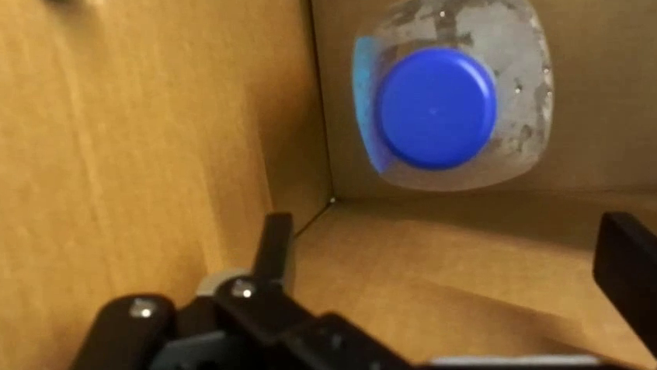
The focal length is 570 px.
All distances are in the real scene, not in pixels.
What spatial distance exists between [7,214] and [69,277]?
22 mm

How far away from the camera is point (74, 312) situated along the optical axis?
0.440 ft

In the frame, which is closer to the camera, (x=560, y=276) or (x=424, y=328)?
(x=424, y=328)

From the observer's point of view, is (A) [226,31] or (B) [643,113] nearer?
(A) [226,31]

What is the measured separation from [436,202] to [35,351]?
220 mm

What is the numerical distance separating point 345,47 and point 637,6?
0.482ft

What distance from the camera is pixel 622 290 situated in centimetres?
14.5

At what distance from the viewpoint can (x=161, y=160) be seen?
172mm

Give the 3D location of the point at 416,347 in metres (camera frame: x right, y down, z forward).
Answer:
(0.025, 0.046, 0.160)

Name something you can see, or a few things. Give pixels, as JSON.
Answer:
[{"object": "water bottle", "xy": [517, 95]}]

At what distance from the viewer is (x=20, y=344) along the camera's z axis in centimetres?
11.9

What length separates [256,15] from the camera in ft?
0.805

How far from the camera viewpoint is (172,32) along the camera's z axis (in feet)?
0.594

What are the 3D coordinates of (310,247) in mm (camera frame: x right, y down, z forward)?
(-8, 28, 255)

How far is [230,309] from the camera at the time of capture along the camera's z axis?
0.358 feet

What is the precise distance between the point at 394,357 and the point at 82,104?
99 millimetres

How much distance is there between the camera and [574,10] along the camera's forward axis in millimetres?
279

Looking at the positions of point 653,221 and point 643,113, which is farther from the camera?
point 643,113
